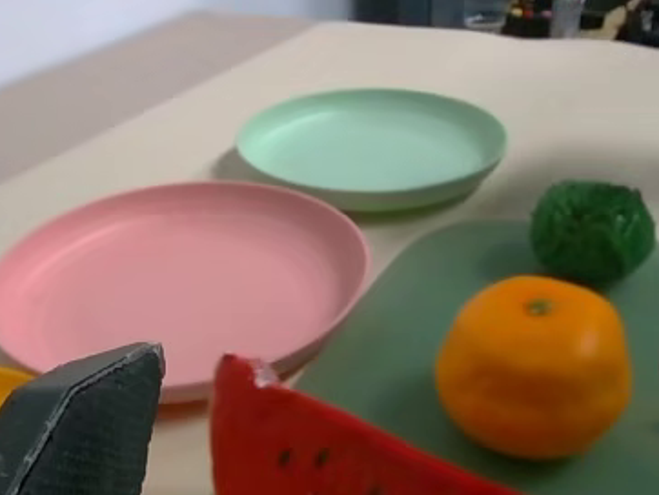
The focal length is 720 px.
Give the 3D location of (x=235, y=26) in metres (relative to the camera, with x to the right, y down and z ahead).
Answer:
(-0.116, -0.275, 0.922)

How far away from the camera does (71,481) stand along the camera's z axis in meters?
0.07

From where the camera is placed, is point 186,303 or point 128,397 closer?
point 128,397

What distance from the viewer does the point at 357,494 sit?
0.588ft

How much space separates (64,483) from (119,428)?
1.4 centimetres

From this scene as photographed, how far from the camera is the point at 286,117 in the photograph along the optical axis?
58.6 centimetres

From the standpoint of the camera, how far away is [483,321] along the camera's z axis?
25.8 cm

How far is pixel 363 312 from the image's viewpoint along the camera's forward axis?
0.36 m

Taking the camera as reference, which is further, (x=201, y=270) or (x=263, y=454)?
(x=201, y=270)

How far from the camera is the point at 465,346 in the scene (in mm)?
256

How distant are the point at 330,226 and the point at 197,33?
0.57 meters

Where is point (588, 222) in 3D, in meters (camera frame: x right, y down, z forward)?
(0.125, -0.012, 0.343)

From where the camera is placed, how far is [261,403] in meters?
0.20

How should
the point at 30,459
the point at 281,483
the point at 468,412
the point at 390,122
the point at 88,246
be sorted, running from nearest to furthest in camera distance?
the point at 30,459 < the point at 281,483 < the point at 468,412 < the point at 88,246 < the point at 390,122

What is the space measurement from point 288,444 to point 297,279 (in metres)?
0.20

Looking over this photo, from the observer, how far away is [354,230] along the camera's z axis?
1.281ft

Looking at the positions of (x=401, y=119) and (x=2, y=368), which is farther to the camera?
(x=401, y=119)

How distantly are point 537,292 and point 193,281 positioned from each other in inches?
7.64

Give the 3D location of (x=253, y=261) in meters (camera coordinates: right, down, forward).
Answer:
(-0.042, 0.008, 0.403)

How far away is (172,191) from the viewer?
45.0 cm

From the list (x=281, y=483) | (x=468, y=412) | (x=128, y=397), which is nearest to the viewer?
(x=128, y=397)

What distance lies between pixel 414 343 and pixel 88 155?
346mm

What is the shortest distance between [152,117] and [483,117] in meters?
0.29
